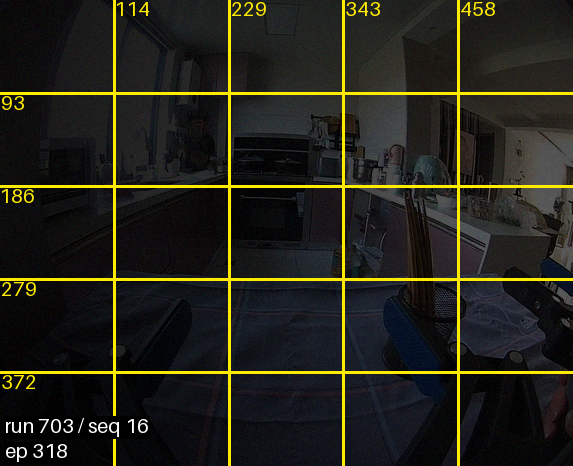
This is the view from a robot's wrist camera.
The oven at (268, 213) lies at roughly 2.5 m from the camera.
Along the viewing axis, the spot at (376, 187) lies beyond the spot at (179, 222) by 0.5 m.
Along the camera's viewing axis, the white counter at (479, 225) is 0.7 m out.
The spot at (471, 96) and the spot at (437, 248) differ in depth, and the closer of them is the spot at (437, 248).
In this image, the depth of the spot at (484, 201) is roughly 0.8 m.
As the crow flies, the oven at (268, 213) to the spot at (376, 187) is 1.2 m.
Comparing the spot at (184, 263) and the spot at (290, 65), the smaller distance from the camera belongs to the spot at (184, 263).
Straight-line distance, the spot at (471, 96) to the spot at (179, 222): 4.1 m.
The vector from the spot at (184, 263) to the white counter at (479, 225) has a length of 1.5 m.
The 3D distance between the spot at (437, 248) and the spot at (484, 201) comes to 0.3 m.
